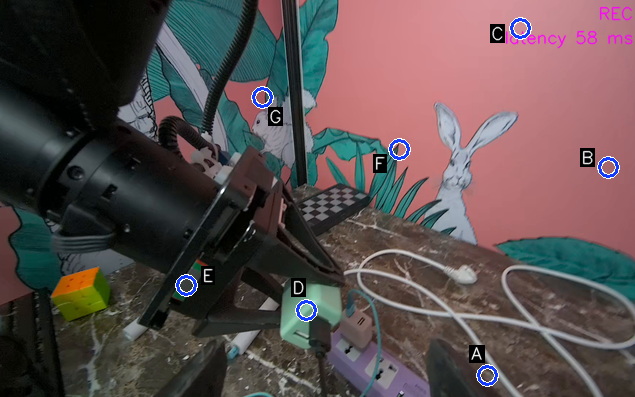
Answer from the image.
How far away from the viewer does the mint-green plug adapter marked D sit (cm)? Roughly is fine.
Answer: It's 14 centimeters away.
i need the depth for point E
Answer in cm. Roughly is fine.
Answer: That's 12 centimeters.
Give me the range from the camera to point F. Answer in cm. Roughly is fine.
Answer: Roughly 65 centimeters.
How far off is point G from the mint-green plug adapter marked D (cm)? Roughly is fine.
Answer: They're about 71 centimeters apart.
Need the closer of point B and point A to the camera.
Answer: Pretty sure it's point A.
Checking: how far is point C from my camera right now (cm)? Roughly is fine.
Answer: About 44 centimeters.
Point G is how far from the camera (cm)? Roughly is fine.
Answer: Approximately 74 centimeters.
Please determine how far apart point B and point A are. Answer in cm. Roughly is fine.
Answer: 39 centimeters
